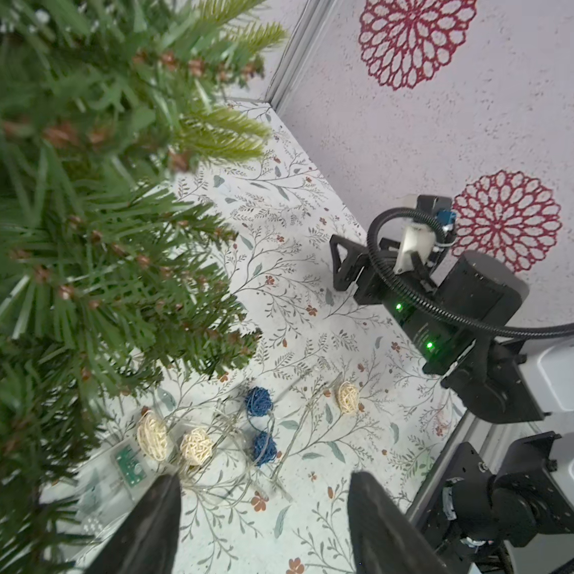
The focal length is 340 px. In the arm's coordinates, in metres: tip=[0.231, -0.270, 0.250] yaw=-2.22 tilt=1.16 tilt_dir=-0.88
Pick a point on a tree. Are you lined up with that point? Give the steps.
Tree: pixel (19, 281)
Where the gripper would land, going straight down: (132, 541)
Offset right in the picture ≈ -0.079 m
Offset up in the picture ≈ 0.044 m
Picture right, in the arm's axes = (cos(yaw), sin(yaw)) = (cos(-2.22), sin(-2.22)) = (-0.605, -0.797)
Picture up, in the arm's axes = (-sin(yaw), cos(yaw)) = (0.797, -0.605)
Move = offset right × picture right + offset up × picture up = -0.079 × (-0.605, -0.797) + 0.044 × (0.797, -0.605) = (0.083, 0.036) m
Goal = tip + move = (0.231, -0.270) + (0.083, 0.036) = (0.314, -0.234) m
Distance to move = √(0.083² + 0.036²) = 0.090 m
Lined up (within 0.02 m)? 0.090 ≥ 0.02, so no
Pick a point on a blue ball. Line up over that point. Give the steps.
Blue ball: pixel (257, 397)
Where the gripper would land, going straight down: (132, 541)
Offset right in the picture ≈ 0.097 m
Offset up in the picture ≈ 0.122 m
Picture right, in the arm's axes = (cos(yaw), sin(yaw)) = (cos(-2.22), sin(-2.22)) = (-0.605, -0.797)
Picture up, in the arm's axes = (-sin(yaw), cos(yaw)) = (0.797, -0.605)
Move = offset right × picture right + offset up × picture up = 0.097 × (-0.605, -0.797) + 0.122 × (0.797, -0.605) = (0.039, -0.151) m
Goal = tip + move = (0.231, -0.270) + (0.039, -0.151) = (0.270, -0.421) m
Distance to move = √(0.039² + (-0.151)²) = 0.156 m
Lined up before the move (within 0.02 m)? 0.156 ≥ 0.02, so no
